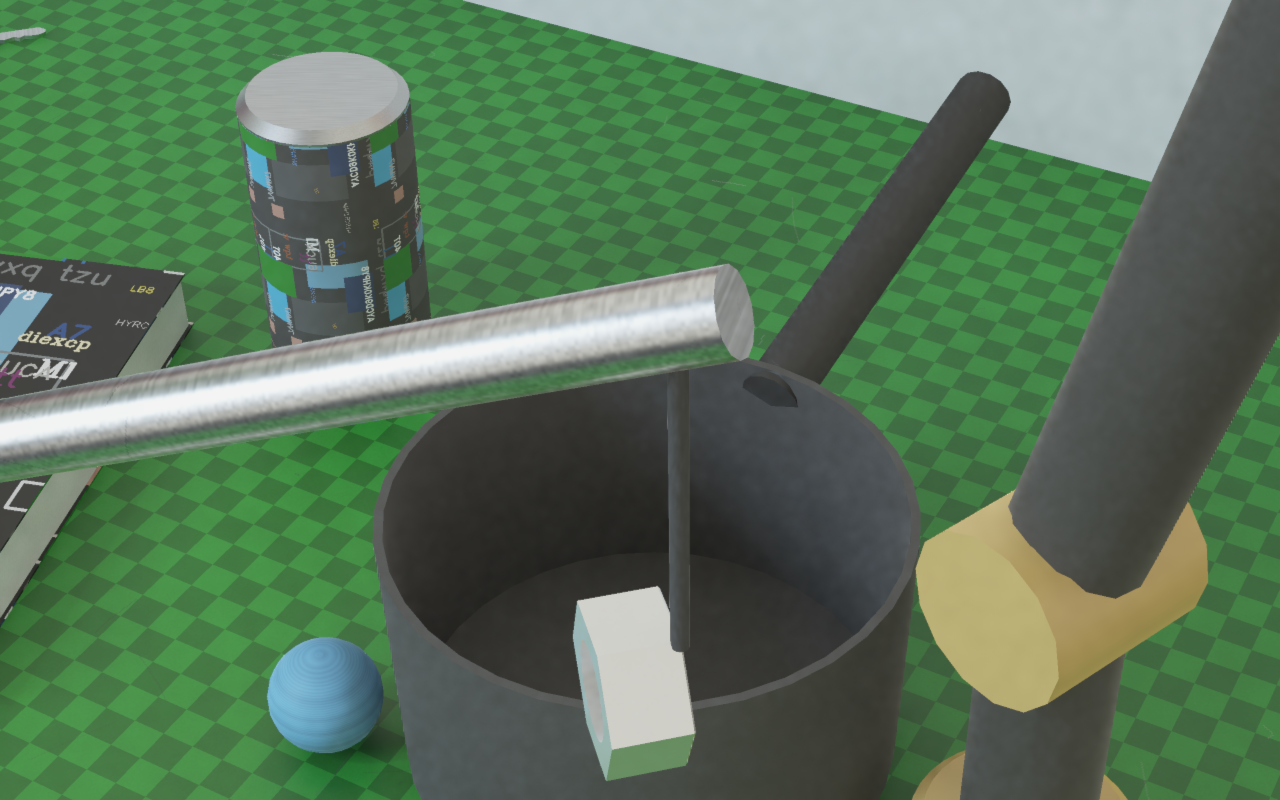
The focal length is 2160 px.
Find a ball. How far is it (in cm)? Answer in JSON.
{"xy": [325, 695], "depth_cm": 69.9}
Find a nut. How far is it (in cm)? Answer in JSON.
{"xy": [633, 683], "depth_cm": 33.7}
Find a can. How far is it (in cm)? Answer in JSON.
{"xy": [333, 196], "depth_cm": 81.4}
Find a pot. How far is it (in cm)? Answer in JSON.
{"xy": [597, 525], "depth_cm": 78.0}
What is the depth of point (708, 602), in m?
0.770
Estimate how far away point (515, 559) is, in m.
0.772
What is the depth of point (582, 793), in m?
0.633
